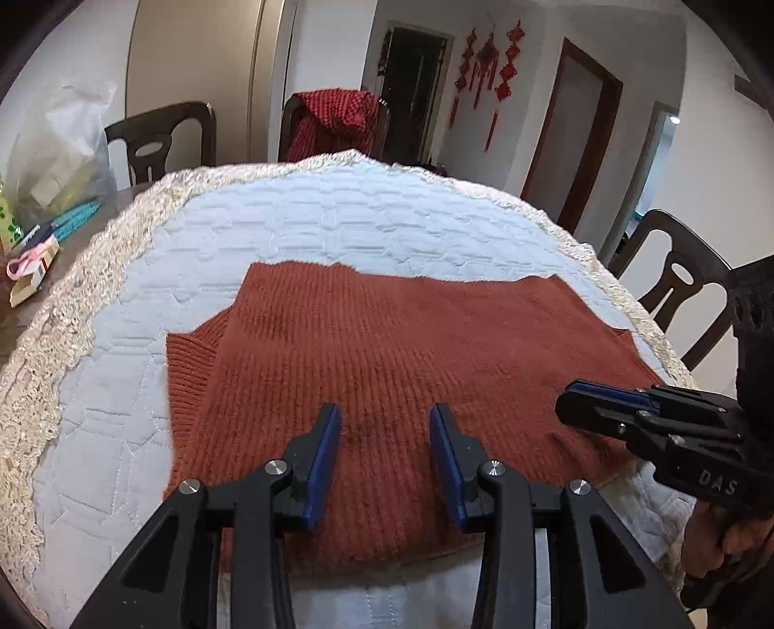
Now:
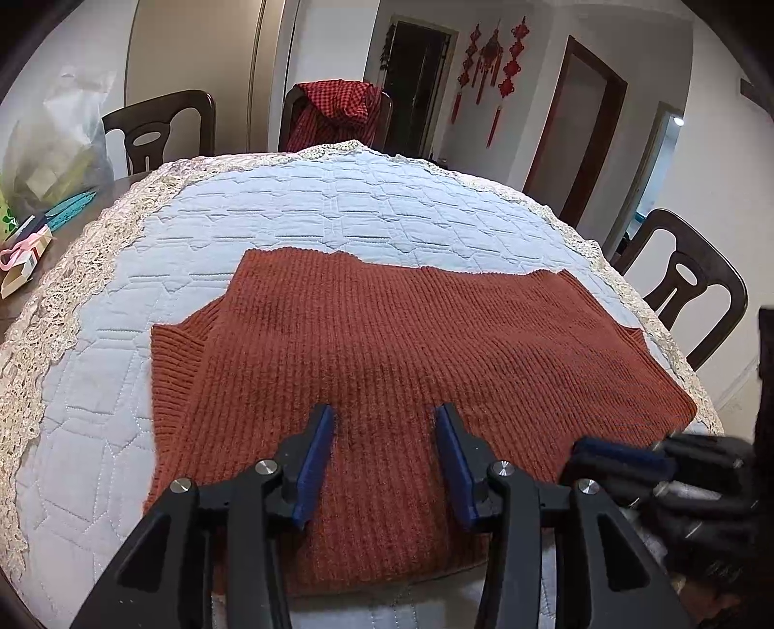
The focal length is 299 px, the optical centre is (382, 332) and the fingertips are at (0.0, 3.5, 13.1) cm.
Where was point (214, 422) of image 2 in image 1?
[226, 420]
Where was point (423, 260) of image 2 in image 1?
[417, 269]
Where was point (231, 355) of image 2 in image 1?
[240, 361]
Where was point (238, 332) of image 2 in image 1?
[246, 339]
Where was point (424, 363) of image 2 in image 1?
[416, 366]
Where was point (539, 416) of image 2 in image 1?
[526, 413]
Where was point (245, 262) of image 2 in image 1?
[251, 274]
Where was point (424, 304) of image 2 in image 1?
[417, 311]
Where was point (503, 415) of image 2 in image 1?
[488, 413]
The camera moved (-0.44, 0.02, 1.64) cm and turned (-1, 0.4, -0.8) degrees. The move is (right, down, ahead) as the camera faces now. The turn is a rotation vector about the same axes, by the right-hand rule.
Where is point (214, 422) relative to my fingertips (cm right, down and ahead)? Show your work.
Same point in image 1: (226, 420)
Lens distortion: too large to triangulate
Estimated depth ≈ 10.1 cm
Right of the camera ≈ -6.7 cm
Down from the camera ≈ 3.6 cm
From the fingertips = (right, down, depth) - fingertips = (-6.7, 3.6, 10.1) - (0.0, 3.5, 13.1) = (-6.7, 0.1, -3.0) cm
If I closed now, would that point be between the fingertips? no
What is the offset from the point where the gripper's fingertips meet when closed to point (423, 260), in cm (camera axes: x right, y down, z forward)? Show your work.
Same point in image 1: (417, 269)
Lens distortion: small
Corrected for the turn = (417, 269) rotated by (1, -0.4, 0.8) degrees = (416, 264)
Disparity in x = 416 - 423 = -7 px, too small to triangulate
Estimated depth ≈ 25.0 cm
Right of the camera ≈ 3.5 cm
Down from the camera ≈ -6.3 cm
From the fingertips = (right, down, depth) - fingertips = (3.5, -6.3, 25.0) - (0.0, 3.5, 13.1) = (3.5, -9.8, 11.9) cm
If I closed now, would that point be between the fingertips? no
